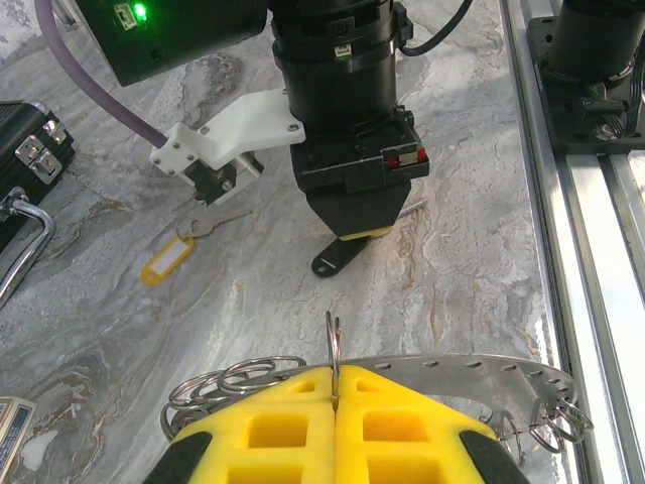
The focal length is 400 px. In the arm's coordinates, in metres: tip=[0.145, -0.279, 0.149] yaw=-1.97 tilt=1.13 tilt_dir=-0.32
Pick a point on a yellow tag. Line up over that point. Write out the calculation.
Yellow tag: pixel (166, 260)
Where the gripper would land: (381, 478)
Offset right in the picture: about -0.152 m
Offset up in the picture: about 0.147 m
Picture right, in the arm's axes = (cos(yaw), sin(yaw)) = (cos(-1.97), sin(-1.97)) = (-0.389, -0.921)
Picture up, in the arm's axes = (-sin(yaw), cos(yaw)) = (0.921, -0.389)
Move = offset right * picture right + offset up * picture up = -0.152 * (-0.389, -0.921) + 0.147 * (0.921, -0.389) = (0.195, 0.083) m
Target = tip + move = (0.145, -0.279) + (0.195, 0.083) = (0.340, -0.196) m
Distance to move = sqrt(0.195^2 + 0.083^2) = 0.212 m
Lined up before the move (within 0.02 m)? 0.212 >= 0.02, so no
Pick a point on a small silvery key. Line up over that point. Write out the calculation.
Small silvery key: pixel (213, 219)
Where the gripper would land: (381, 478)
Offset right in the picture: about -0.122 m
Offset up in the picture: about 0.185 m
Picture right, in the arm's axes = (cos(yaw), sin(yaw)) = (cos(-1.97), sin(-1.97)) = (-0.389, -0.921)
Picture up, in the arm's axes = (-sin(yaw), cos(yaw)) = (0.921, -0.389)
Move = offset right * picture right + offset up * picture up = -0.122 * (-0.389, -0.921) + 0.185 * (0.921, -0.389) = (0.218, 0.040) m
Target = tip + move = (0.145, -0.279) + (0.218, 0.040) = (0.363, -0.239) m
Distance to move = sqrt(0.218^2 + 0.040^2) = 0.222 m
Lined up before the move (within 0.02 m)? 0.222 >= 0.02, so no
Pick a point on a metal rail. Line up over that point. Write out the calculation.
Metal rail: pixel (581, 203)
Where the gripper would land: (381, 478)
Offset right in the picture: about 0.153 m
Offset up in the picture: about 0.163 m
Picture right, in the arm's axes = (cos(yaw), sin(yaw)) = (cos(-1.97), sin(-1.97)) = (-0.389, -0.921)
Picture up, in the arm's axes = (-sin(yaw), cos(yaw)) = (0.921, -0.389)
Move = offset right * picture right + offset up * picture up = 0.153 * (-0.389, -0.921) + 0.163 * (0.921, -0.389) = (0.091, -0.204) m
Target = tip + move = (0.145, -0.279) + (0.091, -0.204) = (0.236, -0.483) m
Distance to move = sqrt(0.091^2 + (-0.204)^2) = 0.223 m
Lined up before the move (within 0.02 m)? 0.223 >= 0.02, so no
